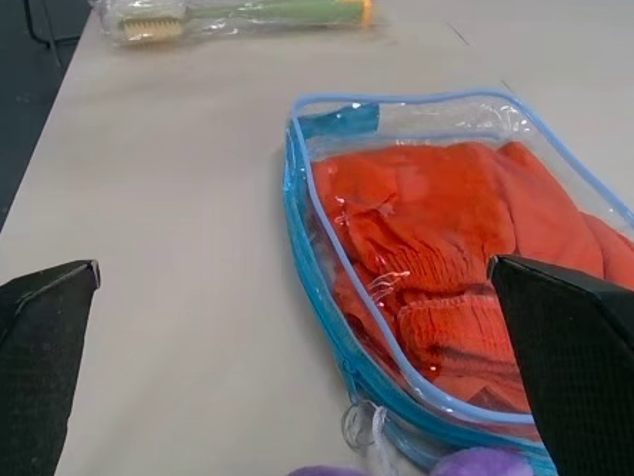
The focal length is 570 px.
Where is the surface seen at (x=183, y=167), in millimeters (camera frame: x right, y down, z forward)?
(-89, -46, 368)

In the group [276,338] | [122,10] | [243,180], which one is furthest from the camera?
[122,10]

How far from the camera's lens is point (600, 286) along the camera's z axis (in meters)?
0.081

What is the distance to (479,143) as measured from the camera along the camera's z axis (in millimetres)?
378

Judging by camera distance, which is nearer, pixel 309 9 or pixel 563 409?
pixel 563 409

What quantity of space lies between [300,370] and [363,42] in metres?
0.405

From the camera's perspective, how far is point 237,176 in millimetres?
365

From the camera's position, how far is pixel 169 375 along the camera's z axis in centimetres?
24.5

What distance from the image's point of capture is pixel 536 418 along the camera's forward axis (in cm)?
9.0

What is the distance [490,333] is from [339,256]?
74 mm

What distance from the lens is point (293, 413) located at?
9.32 inches

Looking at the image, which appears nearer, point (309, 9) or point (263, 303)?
point (263, 303)

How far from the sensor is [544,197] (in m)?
0.322

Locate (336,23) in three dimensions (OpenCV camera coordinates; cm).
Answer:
(1.9, -21.9, 57.5)

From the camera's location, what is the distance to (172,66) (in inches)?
19.07

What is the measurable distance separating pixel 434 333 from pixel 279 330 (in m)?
0.077

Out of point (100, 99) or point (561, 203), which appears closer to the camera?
point (561, 203)

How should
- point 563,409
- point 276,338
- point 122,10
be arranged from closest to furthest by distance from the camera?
point 563,409
point 276,338
point 122,10

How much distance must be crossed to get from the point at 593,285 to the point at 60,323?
7.7 cm

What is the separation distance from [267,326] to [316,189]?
83 millimetres

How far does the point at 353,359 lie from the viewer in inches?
9.33

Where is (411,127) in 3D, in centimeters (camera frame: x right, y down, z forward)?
(6.5, -7.6, 39.5)
